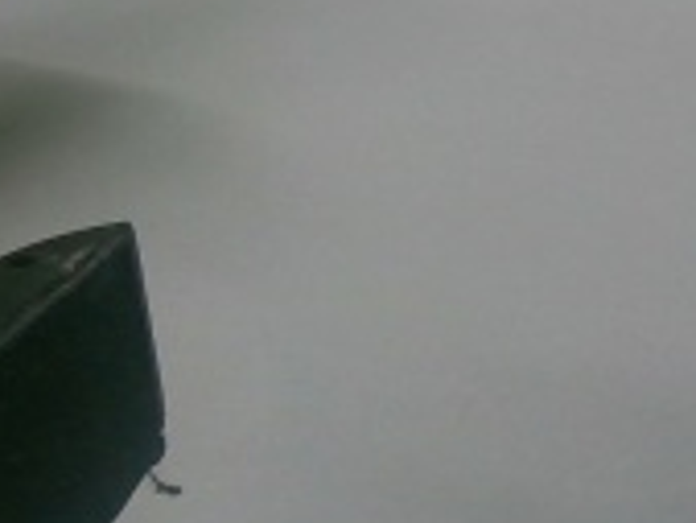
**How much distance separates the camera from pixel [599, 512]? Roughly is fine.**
0.14 m.

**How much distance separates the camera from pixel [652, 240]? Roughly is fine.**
0.19 m.

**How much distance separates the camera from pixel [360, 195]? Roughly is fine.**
0.23 m.

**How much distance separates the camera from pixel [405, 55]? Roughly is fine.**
0.27 m.

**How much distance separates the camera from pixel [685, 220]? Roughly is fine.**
0.19 m.

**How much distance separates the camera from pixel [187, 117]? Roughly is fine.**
0.27 m.

